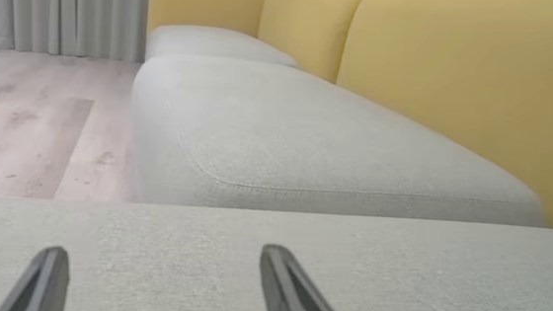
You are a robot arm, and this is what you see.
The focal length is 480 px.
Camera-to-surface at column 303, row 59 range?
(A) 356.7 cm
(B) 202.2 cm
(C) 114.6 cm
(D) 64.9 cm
B
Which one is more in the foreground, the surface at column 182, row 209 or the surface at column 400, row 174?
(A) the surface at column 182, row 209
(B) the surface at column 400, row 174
A
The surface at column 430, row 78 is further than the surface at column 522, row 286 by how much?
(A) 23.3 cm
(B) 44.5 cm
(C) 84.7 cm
C
